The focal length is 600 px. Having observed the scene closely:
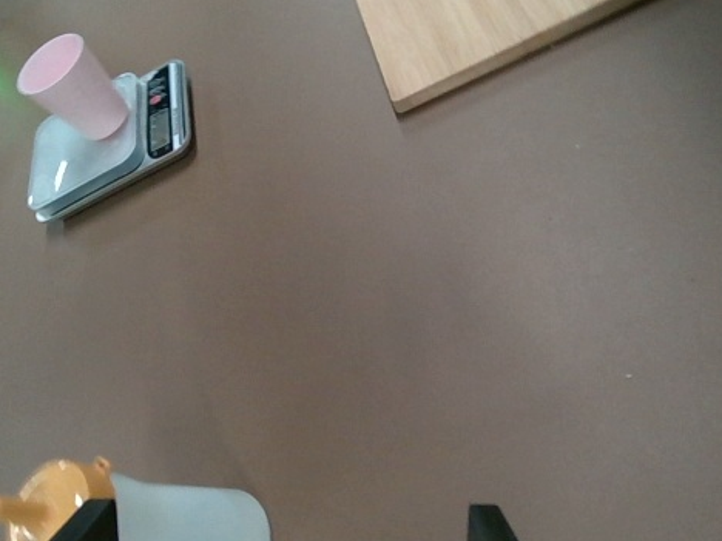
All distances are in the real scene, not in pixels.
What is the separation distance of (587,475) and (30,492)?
0.297 meters

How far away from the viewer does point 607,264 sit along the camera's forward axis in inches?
15.43

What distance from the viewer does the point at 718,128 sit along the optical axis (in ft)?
1.334

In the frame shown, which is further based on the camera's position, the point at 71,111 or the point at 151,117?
the point at 151,117

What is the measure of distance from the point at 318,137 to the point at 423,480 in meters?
0.322

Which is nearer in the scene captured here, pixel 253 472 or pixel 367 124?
pixel 253 472

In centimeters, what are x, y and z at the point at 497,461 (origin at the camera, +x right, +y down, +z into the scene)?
(8.2, 11.6, 35.9)

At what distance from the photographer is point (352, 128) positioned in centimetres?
54.2

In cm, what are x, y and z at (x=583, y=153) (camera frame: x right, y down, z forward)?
(15.9, -8.4, 43.7)

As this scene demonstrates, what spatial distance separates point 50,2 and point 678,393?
103.3 cm

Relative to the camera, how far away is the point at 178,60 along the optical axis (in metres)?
0.674

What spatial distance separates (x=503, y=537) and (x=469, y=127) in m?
0.406

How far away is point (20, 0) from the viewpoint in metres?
0.998

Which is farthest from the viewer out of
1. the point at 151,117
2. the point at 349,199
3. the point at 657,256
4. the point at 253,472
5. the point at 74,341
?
the point at 151,117

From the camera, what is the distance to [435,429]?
384 mm

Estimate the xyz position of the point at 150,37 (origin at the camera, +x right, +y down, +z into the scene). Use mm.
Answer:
(-269, -297, 761)

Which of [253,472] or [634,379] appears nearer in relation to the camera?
[634,379]

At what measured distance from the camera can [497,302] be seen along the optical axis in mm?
408

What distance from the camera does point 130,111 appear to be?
2.079 feet

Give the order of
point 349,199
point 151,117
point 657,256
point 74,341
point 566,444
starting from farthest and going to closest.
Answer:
point 151,117, point 74,341, point 349,199, point 657,256, point 566,444

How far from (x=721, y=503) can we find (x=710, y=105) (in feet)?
0.858

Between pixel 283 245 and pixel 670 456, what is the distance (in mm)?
323

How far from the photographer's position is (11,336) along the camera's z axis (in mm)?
597
